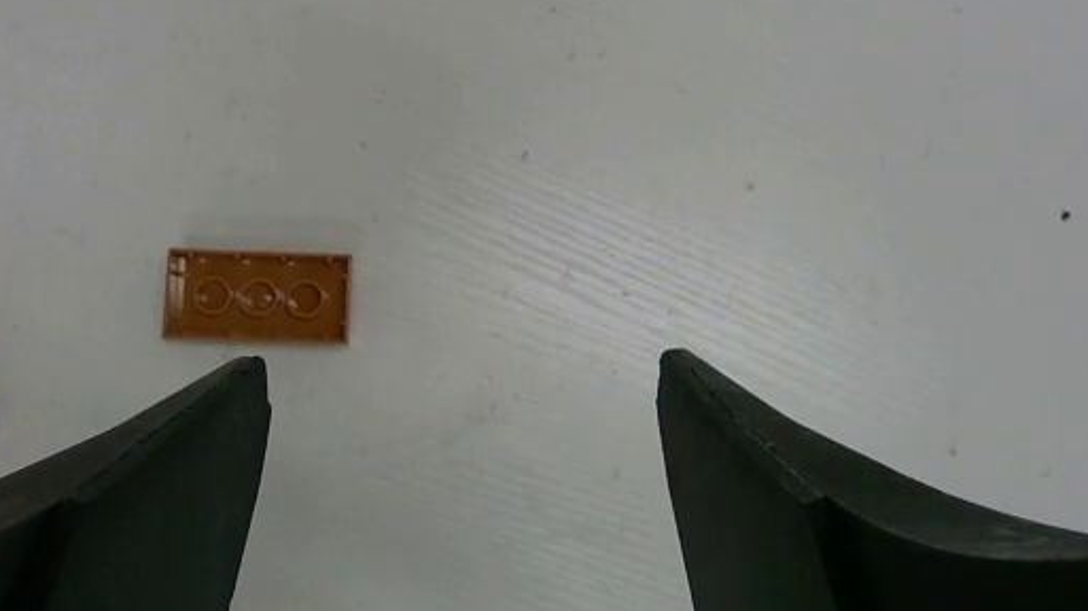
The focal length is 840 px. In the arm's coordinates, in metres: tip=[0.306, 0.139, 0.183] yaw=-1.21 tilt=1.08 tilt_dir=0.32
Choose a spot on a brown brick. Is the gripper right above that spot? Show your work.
Brown brick: at (257, 295)
Going straight down, the gripper lands at: (449, 406)
Error right in the image ≈ -0.068 m
Error up in the image ≈ 0.038 m
Image right, in the arm's axes = (cos(yaw), sin(yaw)) = (cos(-1.21), sin(-1.21)) = (0.353, -0.936)
Image up, in the arm's axes = (-sin(yaw), cos(yaw)) = (0.936, 0.353)
Move = error right * image right + error up * image up = -0.068 * (0.353, -0.936) + 0.038 * (0.936, 0.353) = (0.012, 0.077) m
New position = tip + move = (0.306, 0.139) + (0.012, 0.077) = (0.318, 0.216) m
Distance to move = sqrt(0.012^2 + 0.077^2) = 0.078 m
Lined up (within 0.02 m)? 0.078 >= 0.02, so no
